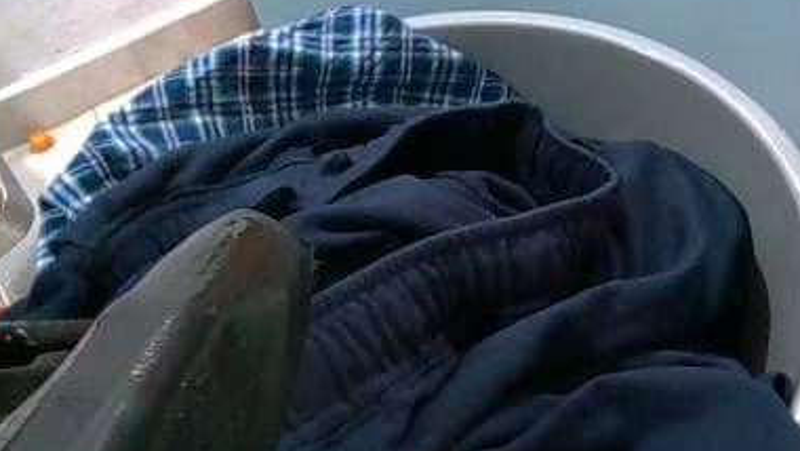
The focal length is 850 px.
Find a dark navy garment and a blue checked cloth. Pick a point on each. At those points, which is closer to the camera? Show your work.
Dark navy garment: at (537, 344), depth ≈ 32.1 cm
Blue checked cloth: at (262, 81), depth ≈ 44.4 cm
Depths: 32.1 < 44.4
Answer: dark navy garment
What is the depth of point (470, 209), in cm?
36.4
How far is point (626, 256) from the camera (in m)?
0.369
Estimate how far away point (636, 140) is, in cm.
46.3
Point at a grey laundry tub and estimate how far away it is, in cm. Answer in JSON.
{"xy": [769, 194], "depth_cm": 38.7}
